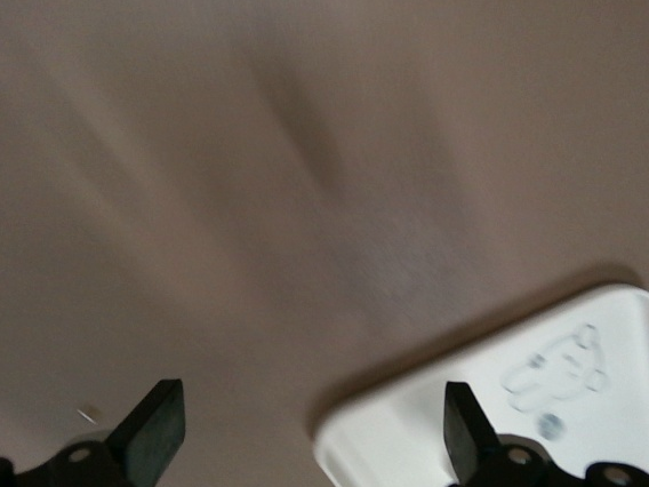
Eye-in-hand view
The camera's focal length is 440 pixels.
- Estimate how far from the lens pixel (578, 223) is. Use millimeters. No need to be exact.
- Roughly 230 mm.
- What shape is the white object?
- rectangular with rounded corners
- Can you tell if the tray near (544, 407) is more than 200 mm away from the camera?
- yes
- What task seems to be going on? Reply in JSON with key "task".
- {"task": "unclear"}
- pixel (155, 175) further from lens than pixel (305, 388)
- no
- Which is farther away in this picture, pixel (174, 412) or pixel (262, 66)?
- It's pixel (262, 66).
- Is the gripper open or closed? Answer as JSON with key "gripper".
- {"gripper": "open"}
